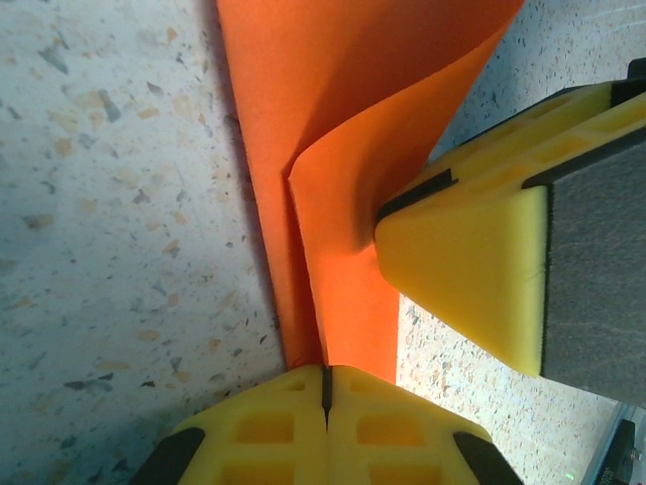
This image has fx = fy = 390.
[request] what correction lines the end effector up with the paper at x=343, y=121? horizontal and vertical
Give it in cm. A rough figure will do.
[reply] 0 centimeters to the right, 6 centimeters up
[request] Give me the range from the camera to the paper at x=343, y=121. Give it in cm. A rough figure will do.
[reply] around 9 centimeters
